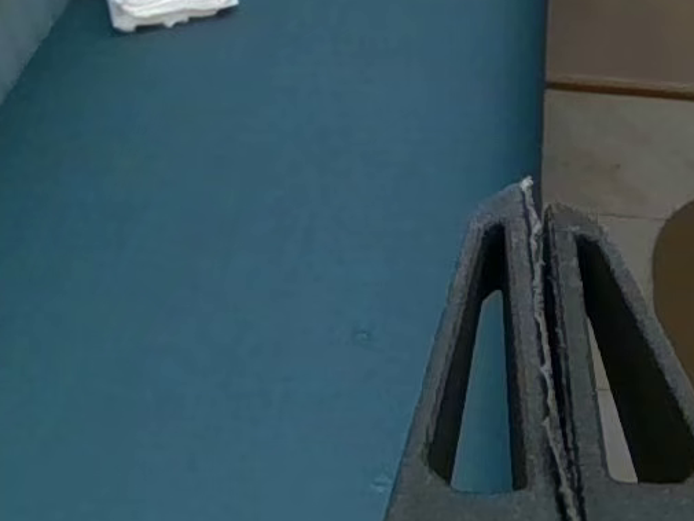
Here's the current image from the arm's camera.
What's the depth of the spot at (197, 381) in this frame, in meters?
That's 0.598 m.
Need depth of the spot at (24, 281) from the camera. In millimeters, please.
The depth is 666 mm.
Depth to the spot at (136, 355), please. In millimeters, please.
614 mm, roughly.
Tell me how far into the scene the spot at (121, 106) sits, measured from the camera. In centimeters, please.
About 79.3 cm.
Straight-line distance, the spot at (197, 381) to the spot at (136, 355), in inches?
Close to 1.9 in.
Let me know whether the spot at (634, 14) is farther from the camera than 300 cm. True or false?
false
